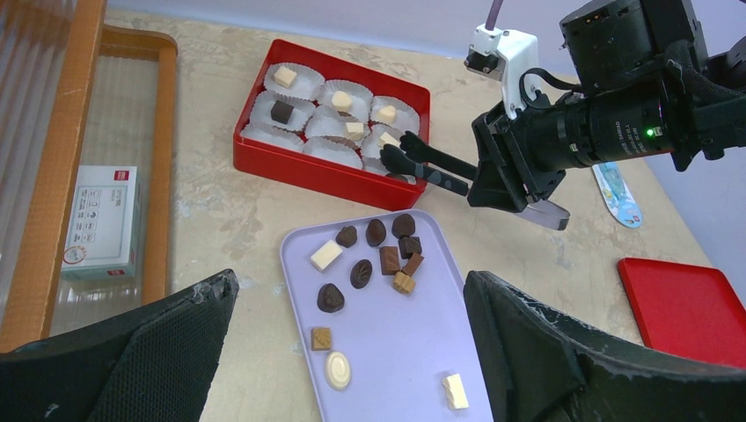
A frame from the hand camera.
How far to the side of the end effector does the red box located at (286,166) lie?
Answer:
10.6 cm to the left
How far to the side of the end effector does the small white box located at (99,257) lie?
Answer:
24.3 cm to the left
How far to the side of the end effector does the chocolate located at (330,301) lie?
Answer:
4.6 cm to the left
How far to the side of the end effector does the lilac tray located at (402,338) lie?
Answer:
3.6 cm to the right
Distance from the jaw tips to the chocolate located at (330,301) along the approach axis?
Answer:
13.1 cm
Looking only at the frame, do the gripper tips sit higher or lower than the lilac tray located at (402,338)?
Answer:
higher
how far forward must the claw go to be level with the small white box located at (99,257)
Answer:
11.7 cm
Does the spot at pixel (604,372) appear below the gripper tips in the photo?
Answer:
yes
